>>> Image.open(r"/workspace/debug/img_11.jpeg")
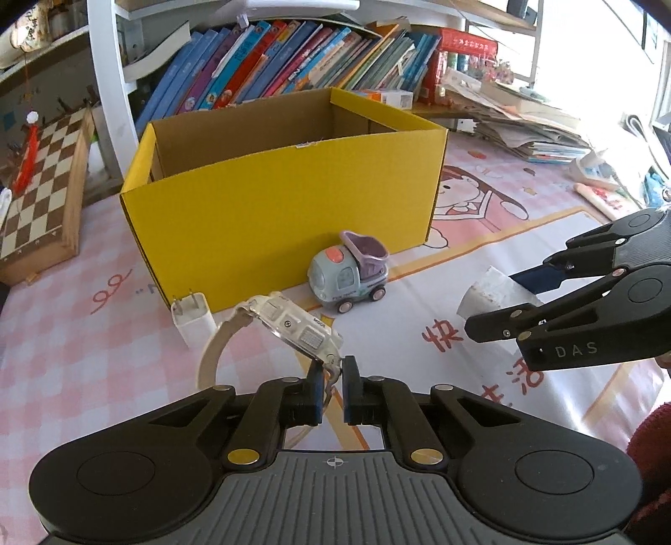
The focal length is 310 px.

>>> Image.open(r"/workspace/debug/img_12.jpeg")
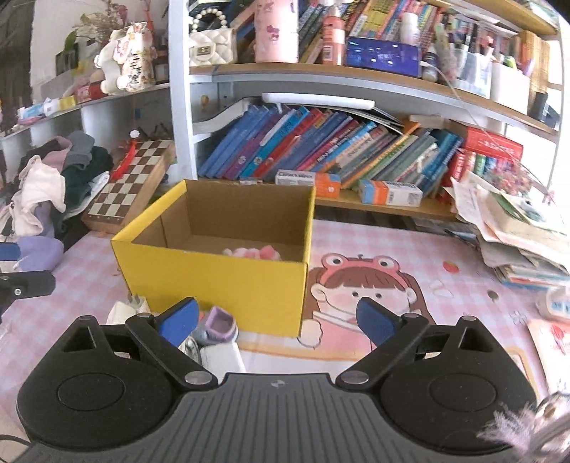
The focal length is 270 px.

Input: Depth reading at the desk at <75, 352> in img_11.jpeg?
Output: The desk at <75, 352> in img_11.jpeg sits about 20cm away.
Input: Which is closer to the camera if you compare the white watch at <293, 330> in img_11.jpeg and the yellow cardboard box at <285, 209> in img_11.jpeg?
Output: The white watch is in front.
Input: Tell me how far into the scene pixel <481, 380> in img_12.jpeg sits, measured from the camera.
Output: Pixel <481, 380> in img_12.jpeg sits about 4cm away.
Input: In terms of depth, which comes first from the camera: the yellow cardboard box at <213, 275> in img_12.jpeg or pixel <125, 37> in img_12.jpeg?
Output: The closer one is the yellow cardboard box at <213, 275> in img_12.jpeg.
